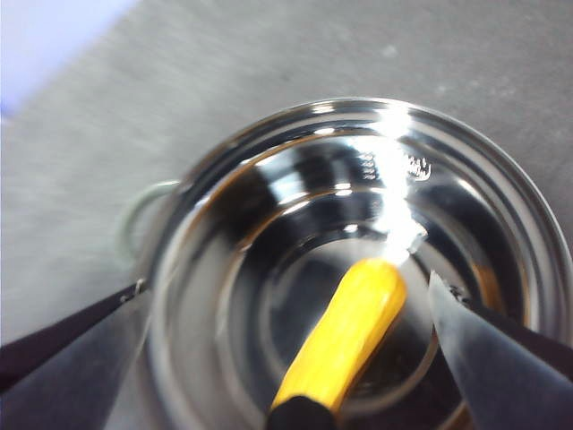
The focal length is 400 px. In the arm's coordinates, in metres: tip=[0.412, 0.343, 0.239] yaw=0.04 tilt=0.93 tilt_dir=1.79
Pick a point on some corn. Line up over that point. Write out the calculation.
Corn: at (345, 334)
Where the gripper would land: (338, 363)
Offset right in the picture ~ 0.005 m
Offset up in the picture ~ 0.016 m
Picture right, in the arm's axes = (cos(yaw), sin(yaw)) = (cos(0.04), sin(0.04)) = (0.999, 0.040)
Picture up, in the arm's axes = (-sin(yaw), cos(yaw)) = (-0.040, 0.999)
Move = offset right * picture right + offset up * picture up = 0.005 * (0.999, 0.040) + 0.016 * (-0.040, 0.999) = (0.004, 0.016) m
Target = tip + move = (0.412, 0.343) + (0.004, 0.016) = (0.416, 0.359) m
Length of the move = sqrt(0.004**2 + 0.016**2) = 0.016 m
Already lined up (within 0.02 m)? 0.016 < 0.02, so yes
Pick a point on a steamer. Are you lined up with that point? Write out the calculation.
Steamer: at (304, 260)
Where the gripper would land: (338, 363)
Offset right in the picture ~ -0.029 m
Offset up in the picture ~ 0.089 m
Picture right, in the arm's axes = (cos(yaw), sin(yaw)) = (cos(0.04), sin(0.04)) = (0.999, 0.040)
Picture up, in the arm's axes = (-sin(yaw), cos(yaw)) = (-0.040, 0.999)
Move = offset right * picture right + offset up * picture up = -0.029 * (0.999, 0.040) + 0.089 * (-0.040, 0.999) = (-0.033, 0.088) m
Target = tip + move = (0.412, 0.343) + (-0.033, 0.088) = (0.379, 0.431) m
Length of the move = sqrt((-0.033)**2 + 0.088**2) = 0.094 m
Lined up (within 0.02 m)? 0.094 >= 0.02, so no
